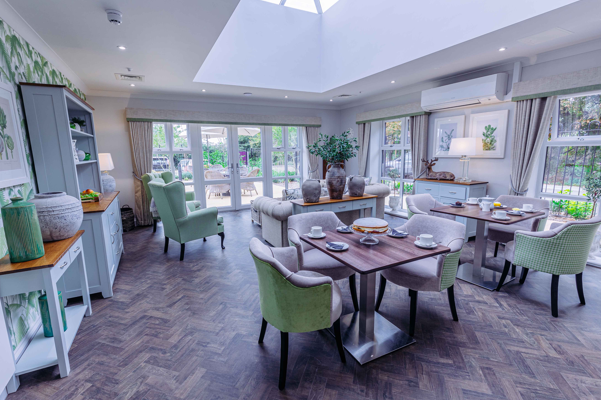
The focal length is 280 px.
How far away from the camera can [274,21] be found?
4.80 meters

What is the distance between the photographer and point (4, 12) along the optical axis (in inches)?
86.8

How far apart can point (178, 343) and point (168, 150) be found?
5.06 meters

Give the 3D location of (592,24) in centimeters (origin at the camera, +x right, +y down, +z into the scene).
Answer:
(307, -184, 295)

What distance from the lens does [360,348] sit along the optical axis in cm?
205

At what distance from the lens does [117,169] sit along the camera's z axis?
18.8 ft

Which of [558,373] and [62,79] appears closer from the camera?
[558,373]

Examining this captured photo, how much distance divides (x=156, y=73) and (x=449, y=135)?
16.8 ft

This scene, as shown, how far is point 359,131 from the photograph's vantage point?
726cm

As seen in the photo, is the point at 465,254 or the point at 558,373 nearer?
the point at 558,373

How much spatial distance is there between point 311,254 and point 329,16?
4.42 m

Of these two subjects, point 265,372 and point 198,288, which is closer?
point 265,372

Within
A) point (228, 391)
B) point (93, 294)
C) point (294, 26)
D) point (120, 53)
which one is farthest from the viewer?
point (294, 26)

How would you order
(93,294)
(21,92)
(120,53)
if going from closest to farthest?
(21,92)
(93,294)
(120,53)

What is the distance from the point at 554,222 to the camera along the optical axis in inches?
162

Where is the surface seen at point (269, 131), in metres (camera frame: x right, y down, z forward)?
(-0.80, -1.76, 7.24)

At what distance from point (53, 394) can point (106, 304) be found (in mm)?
1102

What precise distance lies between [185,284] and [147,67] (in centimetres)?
312

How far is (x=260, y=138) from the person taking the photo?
7212 millimetres

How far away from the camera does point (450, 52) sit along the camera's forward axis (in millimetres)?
3512

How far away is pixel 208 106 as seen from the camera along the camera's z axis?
21.0 feet

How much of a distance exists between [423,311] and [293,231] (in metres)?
1.42

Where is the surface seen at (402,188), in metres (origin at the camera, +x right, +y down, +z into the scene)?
(2.30, -0.26, 6.38)
